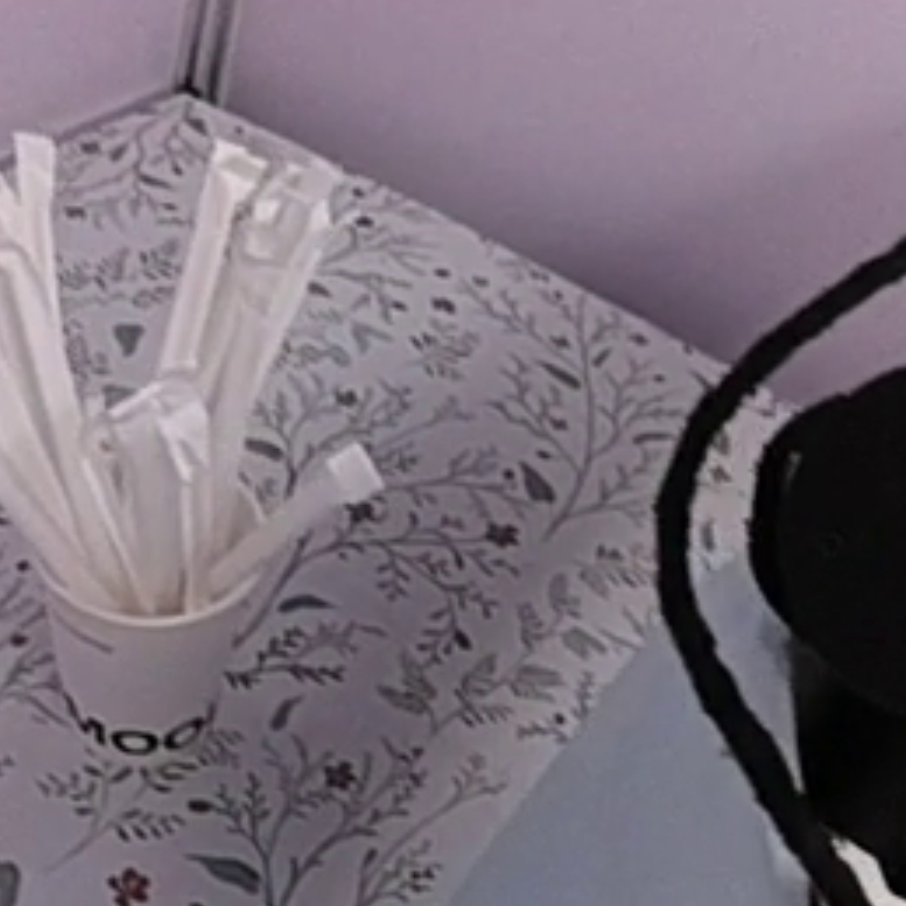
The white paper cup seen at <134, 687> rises 98 millimetres from the table.
